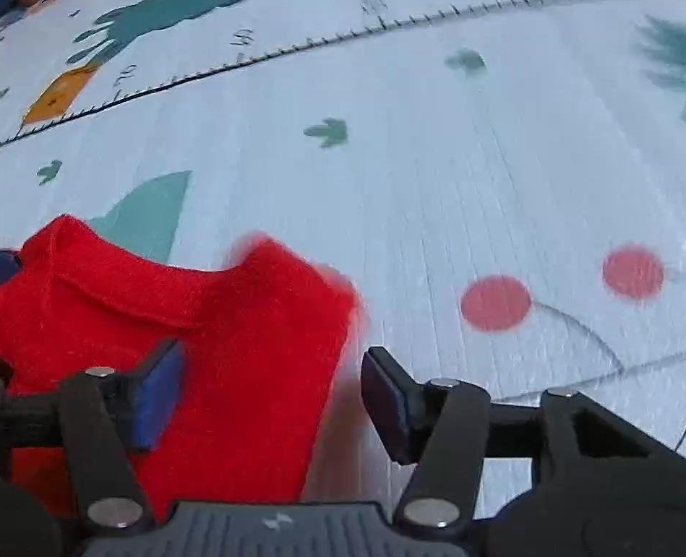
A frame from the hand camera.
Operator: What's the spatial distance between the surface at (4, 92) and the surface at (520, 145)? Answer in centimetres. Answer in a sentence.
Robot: A straight line from the surface at (4, 92) to the surface at (520, 145) would be 51.5 centimetres long.
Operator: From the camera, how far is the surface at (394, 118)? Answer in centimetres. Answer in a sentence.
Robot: The distance between the lens and the surface at (394, 118) is 26.1 centimetres.
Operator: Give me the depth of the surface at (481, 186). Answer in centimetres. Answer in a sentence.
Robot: The z-distance from the camera to the surface at (481, 186) is 21.8 centimetres.
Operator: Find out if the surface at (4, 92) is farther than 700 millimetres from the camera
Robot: nope
